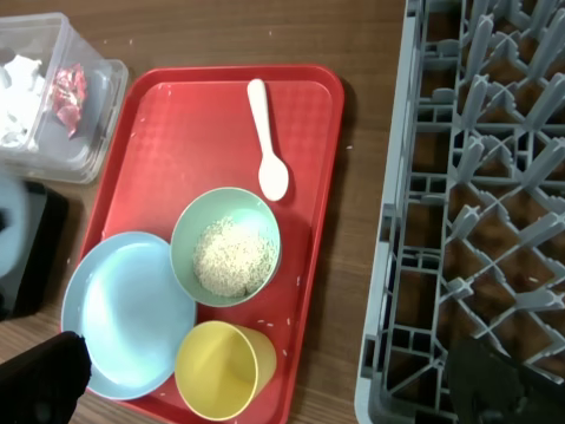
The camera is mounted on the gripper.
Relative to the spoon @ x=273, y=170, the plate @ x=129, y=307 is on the left in the image.
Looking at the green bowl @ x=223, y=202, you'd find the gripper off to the right in this shot.
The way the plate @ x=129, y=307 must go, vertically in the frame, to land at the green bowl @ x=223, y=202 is up.
